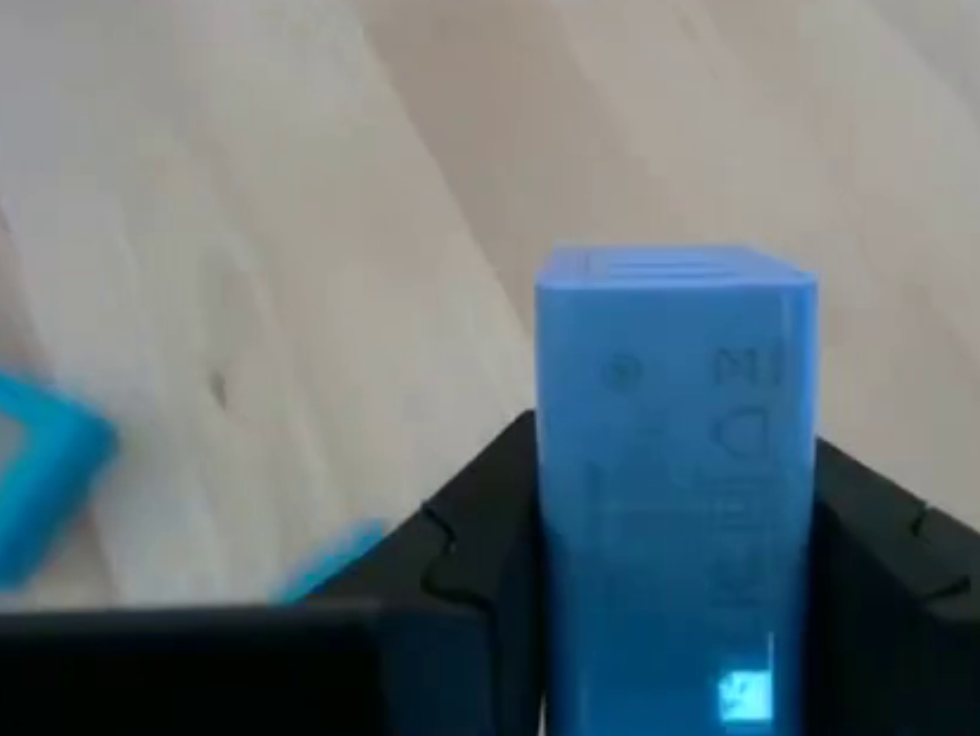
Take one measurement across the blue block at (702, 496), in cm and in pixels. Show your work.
Actual size ≈ 2.6 cm
Edges: (539, 496), (810, 496)
Size in pixels = 810 - 539 = 271 px
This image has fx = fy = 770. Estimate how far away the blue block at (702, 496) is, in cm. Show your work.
Distance from the camera = focal length × actual size / size in pixels = 770 × 2.6 / 271 = 7.4 cm
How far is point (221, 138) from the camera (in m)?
0.19
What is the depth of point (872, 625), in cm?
6.7
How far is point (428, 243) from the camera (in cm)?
18.1
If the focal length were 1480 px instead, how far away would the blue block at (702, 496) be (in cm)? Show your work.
Distance from the camera = focal length × actual size / size in pixels = 1480 × 2.6 / 271 = 14.2 cm
